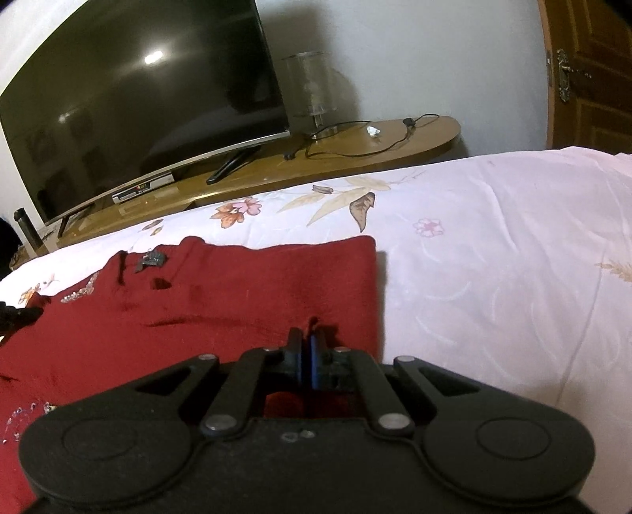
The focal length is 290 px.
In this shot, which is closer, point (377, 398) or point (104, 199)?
point (377, 398)

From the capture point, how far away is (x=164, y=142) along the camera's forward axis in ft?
2.46

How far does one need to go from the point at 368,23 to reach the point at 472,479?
3.643 ft

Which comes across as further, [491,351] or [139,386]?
[491,351]

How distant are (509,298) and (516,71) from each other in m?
1.15

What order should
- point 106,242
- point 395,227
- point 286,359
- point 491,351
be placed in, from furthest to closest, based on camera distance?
point 106,242
point 395,227
point 491,351
point 286,359

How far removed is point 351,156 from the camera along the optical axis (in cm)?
69.0

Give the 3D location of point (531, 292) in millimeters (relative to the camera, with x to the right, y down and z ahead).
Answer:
(146, 12, 160)

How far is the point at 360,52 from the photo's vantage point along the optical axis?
30.80 inches

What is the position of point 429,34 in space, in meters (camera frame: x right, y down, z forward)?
(0.396, -0.821, 0.706)

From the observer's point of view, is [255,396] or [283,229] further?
[283,229]

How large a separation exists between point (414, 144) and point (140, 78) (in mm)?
812

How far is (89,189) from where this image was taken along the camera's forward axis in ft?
2.72

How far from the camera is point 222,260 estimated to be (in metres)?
0.24

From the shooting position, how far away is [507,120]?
2.817ft

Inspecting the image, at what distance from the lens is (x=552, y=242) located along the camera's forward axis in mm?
189

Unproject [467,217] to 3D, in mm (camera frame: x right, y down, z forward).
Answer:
(138, -52, 238)

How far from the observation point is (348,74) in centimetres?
83.9

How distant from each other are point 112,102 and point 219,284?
88.8 centimetres

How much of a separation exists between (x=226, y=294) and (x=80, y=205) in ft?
3.68

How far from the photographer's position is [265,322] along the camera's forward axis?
0.17 meters

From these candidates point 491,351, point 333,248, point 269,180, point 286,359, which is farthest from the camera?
point 269,180

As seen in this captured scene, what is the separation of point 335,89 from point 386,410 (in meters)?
1.03
